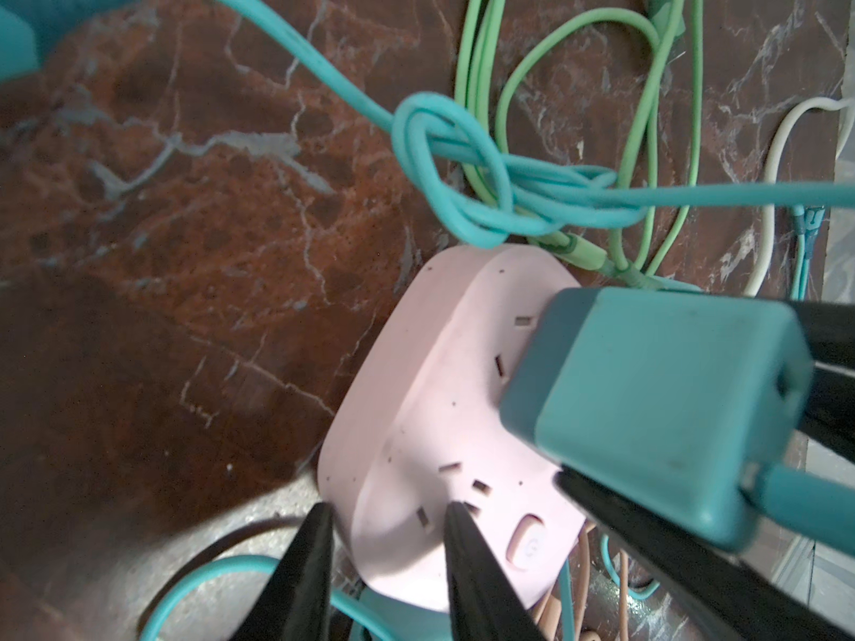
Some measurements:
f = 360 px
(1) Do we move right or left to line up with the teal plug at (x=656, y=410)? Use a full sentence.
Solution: To reach the teal plug at (x=656, y=410), the hand has to go right.
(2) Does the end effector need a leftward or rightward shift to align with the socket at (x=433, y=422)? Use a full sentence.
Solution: Relative to my fingers, the socket at (x=433, y=422) is on my right.
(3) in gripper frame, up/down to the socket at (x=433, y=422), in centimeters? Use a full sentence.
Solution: To line the gripper up with the socket at (x=433, y=422) in its own frame, it must move 2.6 centimetres up.
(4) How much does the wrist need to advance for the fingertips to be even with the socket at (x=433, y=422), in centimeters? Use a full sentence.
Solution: The remaining forward travel before the fingers are even with the socket at (x=433, y=422) is 0.7 centimetres.
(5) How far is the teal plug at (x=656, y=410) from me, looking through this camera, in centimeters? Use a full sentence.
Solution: The teal plug at (x=656, y=410) sits 6.6 centimetres from the camera.
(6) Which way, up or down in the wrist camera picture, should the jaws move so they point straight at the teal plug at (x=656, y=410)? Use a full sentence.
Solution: In the gripper's camera frame, the direction toward the teal plug at (x=656, y=410) is up.
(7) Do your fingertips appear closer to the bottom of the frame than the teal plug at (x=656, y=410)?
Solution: Yes.
